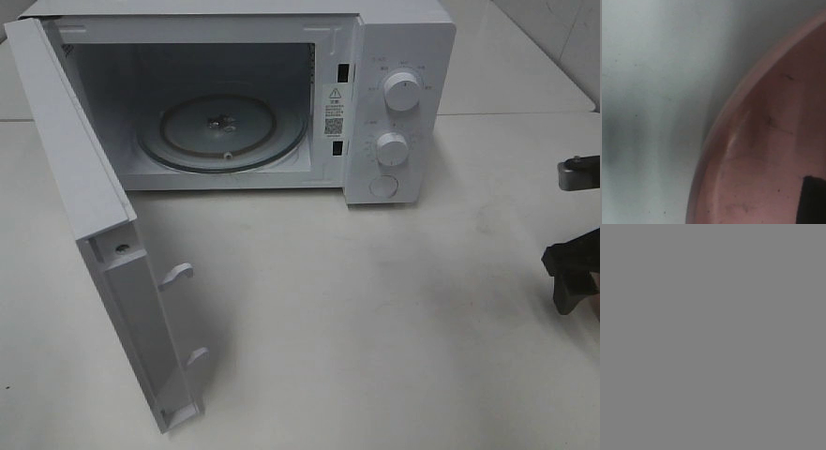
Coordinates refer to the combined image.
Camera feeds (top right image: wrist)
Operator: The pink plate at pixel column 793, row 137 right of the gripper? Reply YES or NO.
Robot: YES
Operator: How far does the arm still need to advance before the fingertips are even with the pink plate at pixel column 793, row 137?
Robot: About 3.8 cm, forward only.
